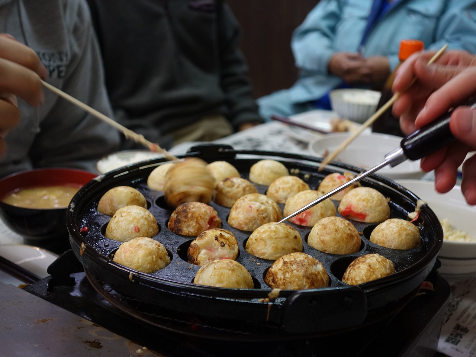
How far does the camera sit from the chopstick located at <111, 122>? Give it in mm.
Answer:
That's 483 millimeters.
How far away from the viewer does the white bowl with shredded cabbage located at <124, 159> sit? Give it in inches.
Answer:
26.9 inches from the camera.
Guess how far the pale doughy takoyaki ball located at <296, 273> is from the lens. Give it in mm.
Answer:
It's roughly 398 millimeters from the lens.
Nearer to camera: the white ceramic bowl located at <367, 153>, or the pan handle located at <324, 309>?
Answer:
Should be the pan handle.
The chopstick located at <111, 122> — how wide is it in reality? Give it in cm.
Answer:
roughly 0.4 centimeters
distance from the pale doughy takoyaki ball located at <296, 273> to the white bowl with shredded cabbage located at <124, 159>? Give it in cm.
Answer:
Roughly 34.1 centimeters in a straight line.
